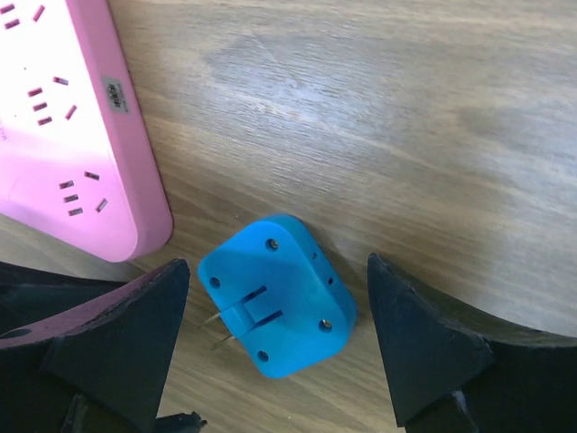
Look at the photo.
Seen from the camera, which is farther off, the surface at (x=458, y=417) or the surface at (x=404, y=73)?
Answer:
the surface at (x=404, y=73)
Camera-to-surface at (x=458, y=319) range?
Answer:
approximately 8.1 centimeters
how far between the surface at (x=458, y=417) and the surface at (x=565, y=142)
Answer:
approximately 9.7 centimeters
Between the surface at (x=564, y=172) and the surface at (x=38, y=389), what's the distance?
Answer:
approximately 15.3 centimeters
If you stretched a string from the surface at (x=404, y=73) straight to the surface at (x=508, y=214), how long would it be?
Answer:
approximately 6.3 centimeters
